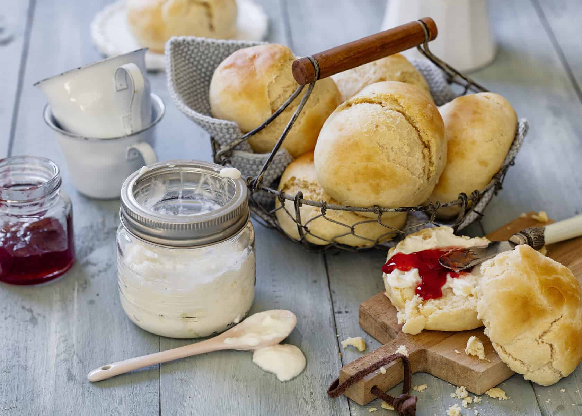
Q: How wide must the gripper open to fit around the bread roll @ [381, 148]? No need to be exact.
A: The breadth of the bread roll @ [381, 148] is about 9cm.
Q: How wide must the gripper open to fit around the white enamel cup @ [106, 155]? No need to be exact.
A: The breadth of the white enamel cup @ [106, 155] is about 9cm.
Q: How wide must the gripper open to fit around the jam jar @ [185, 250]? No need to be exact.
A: The breadth of the jam jar @ [185, 250] is about 9cm.
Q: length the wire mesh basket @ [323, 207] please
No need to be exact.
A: The physical length of the wire mesh basket @ [323, 207] comes to roughly 23cm.
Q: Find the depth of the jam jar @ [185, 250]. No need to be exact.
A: Along the camera's viewing axis, the jam jar @ [185, 250] is 64cm out.
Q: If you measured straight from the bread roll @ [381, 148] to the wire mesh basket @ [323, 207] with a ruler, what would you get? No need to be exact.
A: distance from the bread roll @ [381, 148] to the wire mesh basket @ [323, 207] is roughly 6cm
